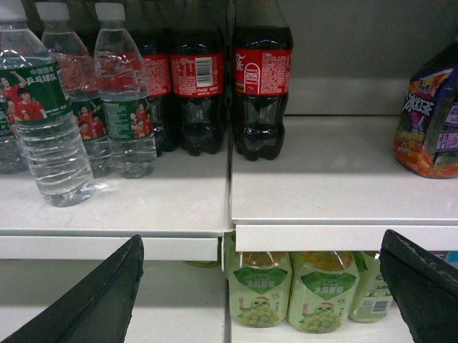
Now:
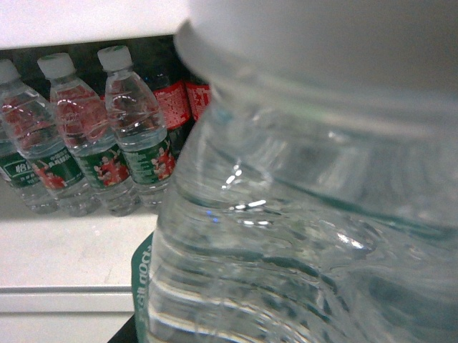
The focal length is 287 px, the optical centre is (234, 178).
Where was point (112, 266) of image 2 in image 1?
[75, 216]
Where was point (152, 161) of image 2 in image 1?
[131, 115]
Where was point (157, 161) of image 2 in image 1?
[136, 117]
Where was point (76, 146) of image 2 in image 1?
hidden
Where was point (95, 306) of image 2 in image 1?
[50, 255]
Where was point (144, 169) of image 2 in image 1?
[122, 123]
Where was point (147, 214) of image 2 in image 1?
[118, 178]
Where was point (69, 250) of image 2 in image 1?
[30, 202]
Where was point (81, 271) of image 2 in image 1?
[40, 220]
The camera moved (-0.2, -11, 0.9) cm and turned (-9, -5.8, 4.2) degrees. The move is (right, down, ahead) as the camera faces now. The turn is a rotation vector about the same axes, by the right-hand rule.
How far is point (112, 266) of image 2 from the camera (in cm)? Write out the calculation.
In image 1: (75, 216)
Lens distortion: small
Corrected for the turn = (75, 216) rotated by (9, 5.8, -4.2) degrees = (114, 180)
Disparity in y = 180 − 266 = -86 px
Pixels from centre = 180 − 178 = 2 px
Depth = (focal length × move down − pixels from centre × move ahead) ÷ disparity = (287 × (-11) − 2 × 0.9) ÷ (-86) = (-3157 − 1.8) ÷ (-86) = -3158.8 ÷ (-86) = 36.7 cm
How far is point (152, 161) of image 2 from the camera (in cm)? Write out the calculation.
In image 1: (131, 115)
Lens distortion: small
Corrected for the turn = (131, 115) rotated by (9, 5.8, -4.2) degrees = (153, 75)
Disparity in y = 75 − 161 = -86 px
Pixels from centre = 75 − 178 = -103 px
Depth = (focal length × move down − pixels from centre × move ahead) ÷ disparity = (287 × (-11) − (-103) × 0.9) ÷ (-86) = (-3157 − (-92.7)) ÷ (-86) = -3064.3 ÷ (-86) = 35.6 cm
